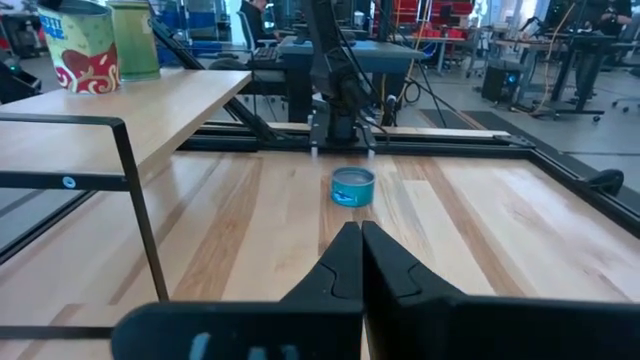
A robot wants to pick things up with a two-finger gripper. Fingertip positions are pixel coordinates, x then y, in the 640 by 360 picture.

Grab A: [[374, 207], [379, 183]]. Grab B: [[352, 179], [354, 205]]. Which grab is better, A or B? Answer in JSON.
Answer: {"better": "B", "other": "slips"}

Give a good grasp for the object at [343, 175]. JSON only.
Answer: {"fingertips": [[324, 189], [380, 194]]}

